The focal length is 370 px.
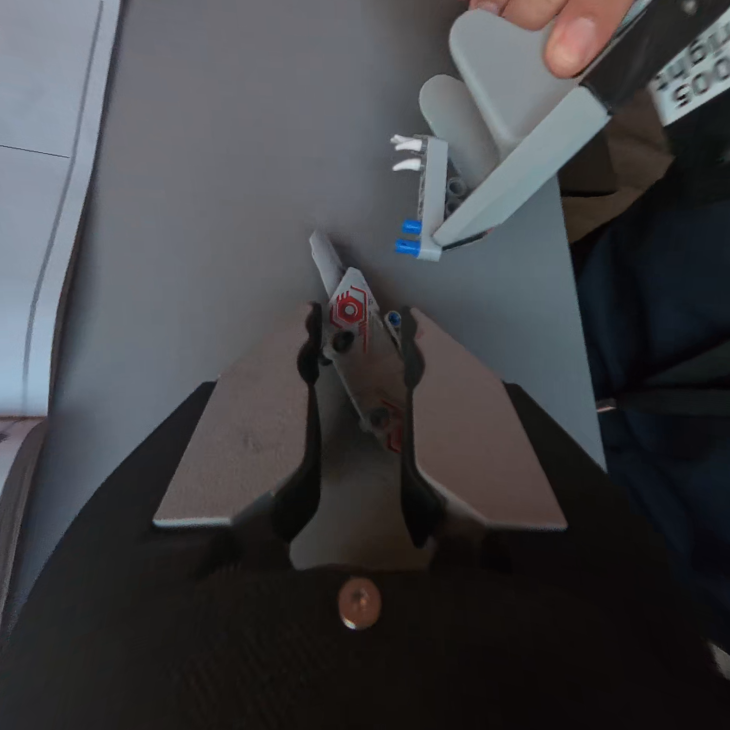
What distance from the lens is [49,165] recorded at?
134 millimetres

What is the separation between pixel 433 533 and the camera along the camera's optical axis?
0.07m

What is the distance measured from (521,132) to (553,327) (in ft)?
0.38

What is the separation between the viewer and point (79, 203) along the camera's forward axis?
0.13 m

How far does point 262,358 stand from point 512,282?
15.7 cm

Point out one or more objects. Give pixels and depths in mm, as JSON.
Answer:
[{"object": "instruction booklet", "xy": [10, 168], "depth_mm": 129}]

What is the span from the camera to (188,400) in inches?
3.48

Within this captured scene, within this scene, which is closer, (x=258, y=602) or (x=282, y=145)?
(x=258, y=602)

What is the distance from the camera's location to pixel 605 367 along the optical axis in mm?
281

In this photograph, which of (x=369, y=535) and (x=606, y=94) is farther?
(x=369, y=535)

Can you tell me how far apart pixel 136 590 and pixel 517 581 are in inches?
2.18

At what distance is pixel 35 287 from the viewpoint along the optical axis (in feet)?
0.40

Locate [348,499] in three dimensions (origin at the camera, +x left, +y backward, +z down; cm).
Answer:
(0.6, -14.9, 5.2)

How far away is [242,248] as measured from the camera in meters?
0.15

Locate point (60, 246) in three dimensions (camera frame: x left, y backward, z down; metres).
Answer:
(0.106, -0.127, -0.042)

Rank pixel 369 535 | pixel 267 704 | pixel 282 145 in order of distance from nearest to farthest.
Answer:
pixel 267 704 → pixel 369 535 → pixel 282 145

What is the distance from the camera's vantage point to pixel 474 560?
0.211 ft

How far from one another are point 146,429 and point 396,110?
0.20 metres
